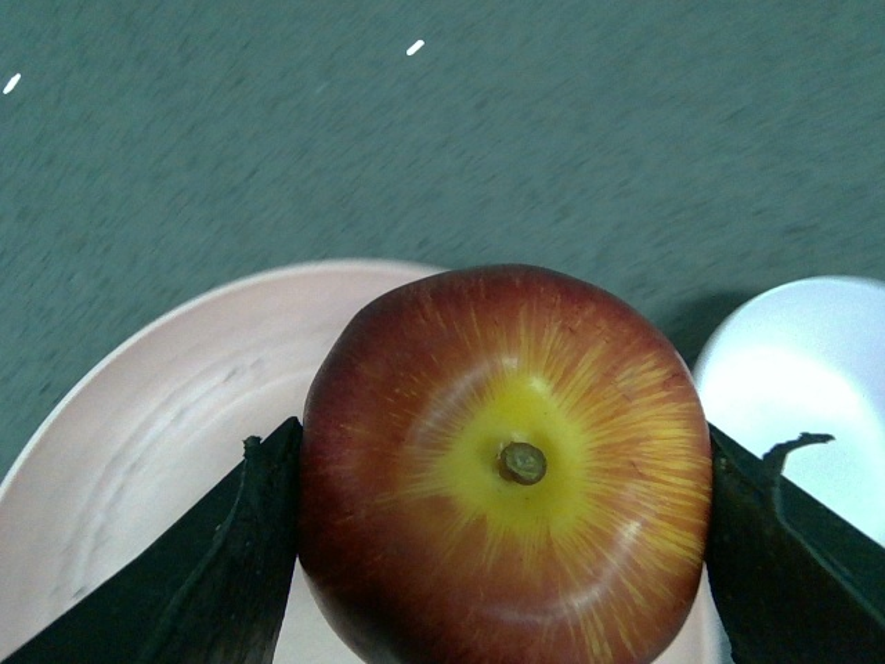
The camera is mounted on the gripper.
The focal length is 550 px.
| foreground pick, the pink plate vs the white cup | pink plate |
